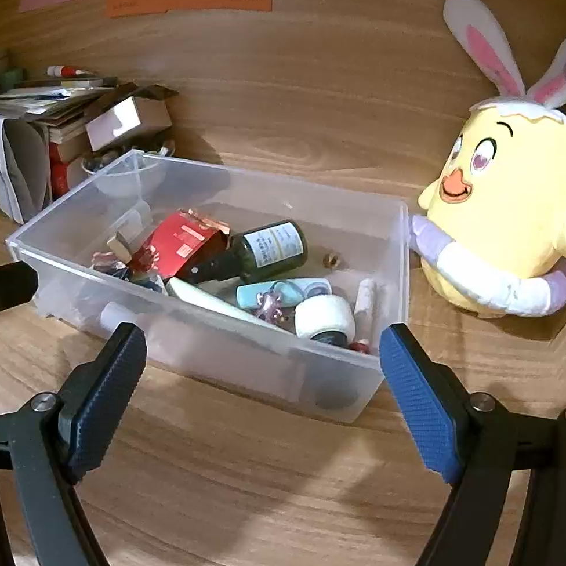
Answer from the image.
How much jaw opening does the dark green bottle require? Report lengths in cm. A rough figure will do. Number only.
4

From where this photo was taken, how far away is the dark green bottle? Report lengths in cm. A rough figure will do. Number only.
27

length the dark green bottle please
Report lengths in cm. A rough figure will do. Number only.
10

